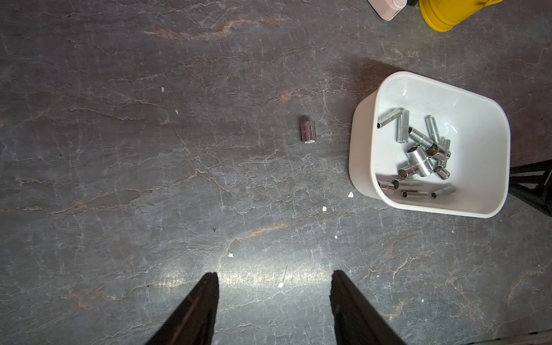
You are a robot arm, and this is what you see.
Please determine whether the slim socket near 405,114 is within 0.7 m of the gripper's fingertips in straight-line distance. Yep.
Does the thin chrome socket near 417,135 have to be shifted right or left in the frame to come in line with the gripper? Left.
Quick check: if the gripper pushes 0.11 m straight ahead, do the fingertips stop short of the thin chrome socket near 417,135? Yep.
